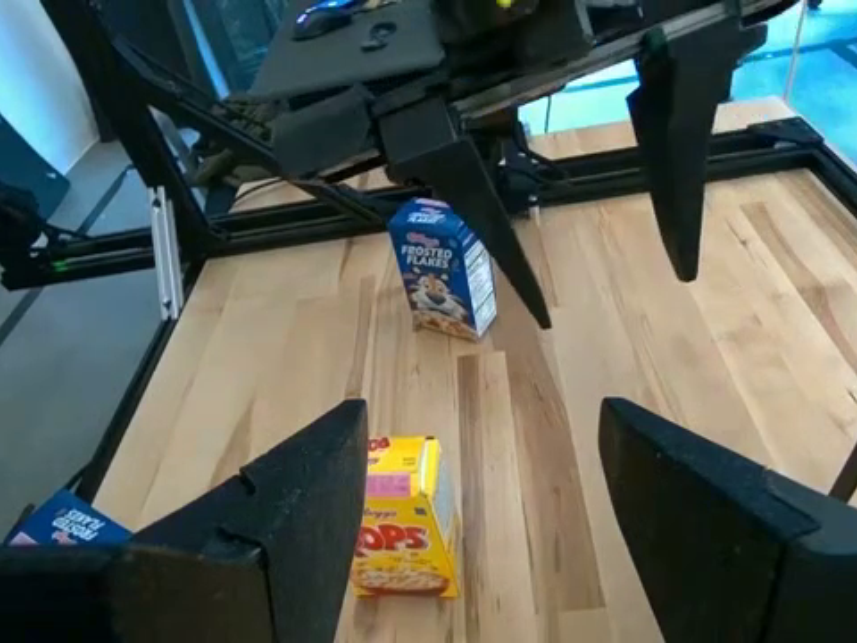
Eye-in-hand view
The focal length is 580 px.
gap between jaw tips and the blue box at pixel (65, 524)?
32.1 centimetres
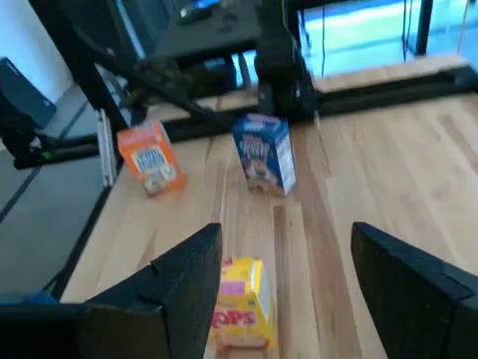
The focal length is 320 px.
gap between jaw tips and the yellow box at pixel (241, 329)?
25.9 centimetres
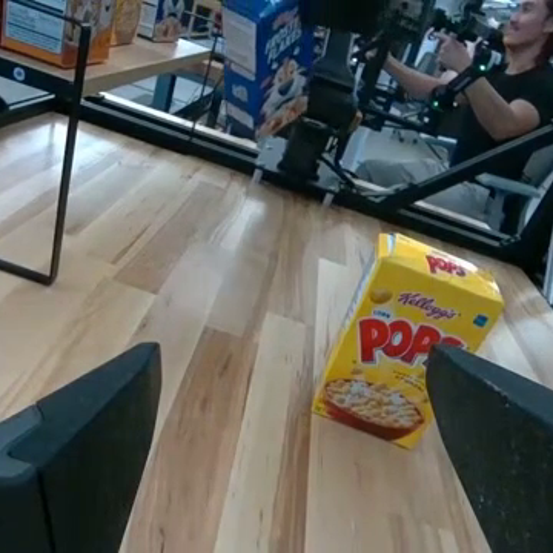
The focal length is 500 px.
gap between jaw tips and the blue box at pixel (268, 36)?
35.0 centimetres
